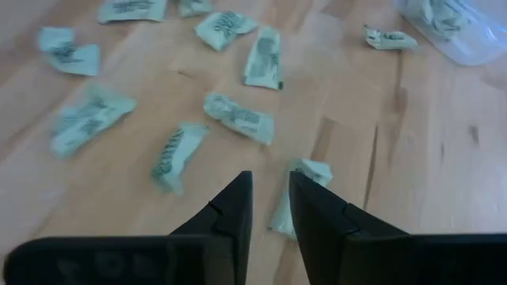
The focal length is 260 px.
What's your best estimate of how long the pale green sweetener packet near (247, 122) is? 2.1 inches.
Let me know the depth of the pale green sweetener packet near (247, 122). 7.2 inches.
